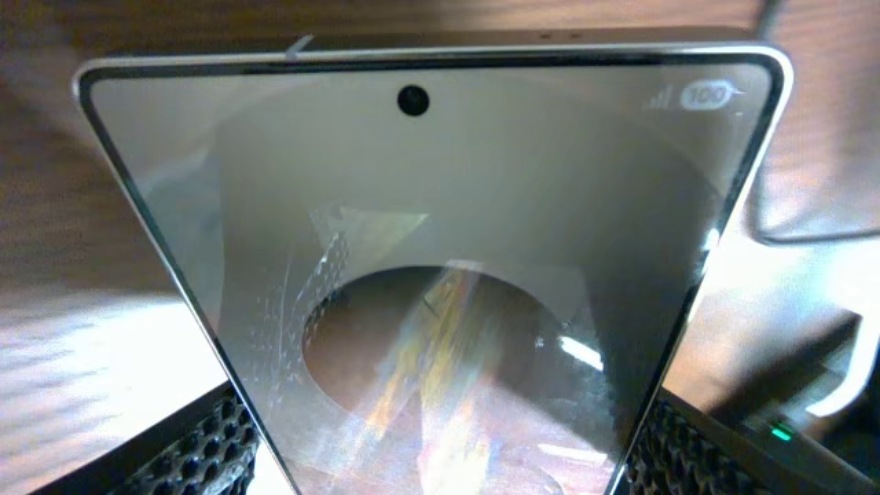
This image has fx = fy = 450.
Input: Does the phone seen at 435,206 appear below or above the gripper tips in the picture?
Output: above
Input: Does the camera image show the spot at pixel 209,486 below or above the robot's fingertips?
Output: below
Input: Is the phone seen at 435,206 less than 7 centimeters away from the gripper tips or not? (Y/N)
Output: Y
